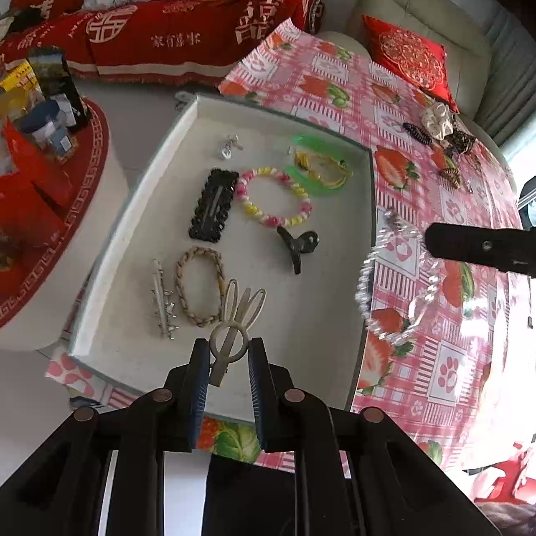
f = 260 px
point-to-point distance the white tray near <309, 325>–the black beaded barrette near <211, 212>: 12.6 cm
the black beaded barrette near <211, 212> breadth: 2.8 cm
